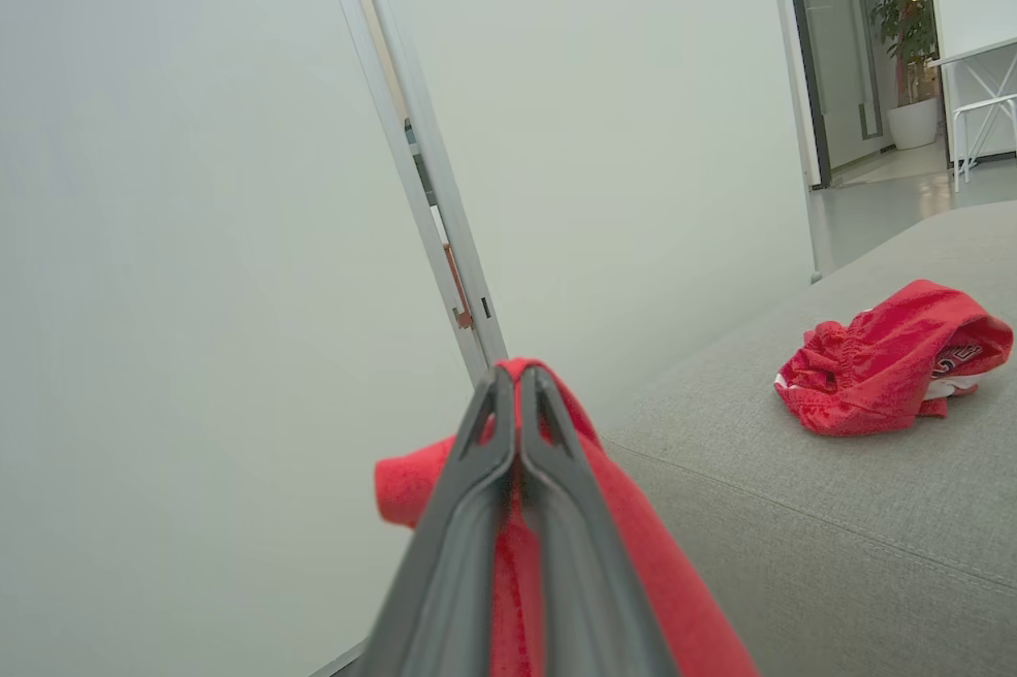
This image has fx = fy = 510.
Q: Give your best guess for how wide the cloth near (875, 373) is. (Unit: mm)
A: 97 millimeters.
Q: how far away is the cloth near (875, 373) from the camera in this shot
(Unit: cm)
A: 42.4 centimeters.
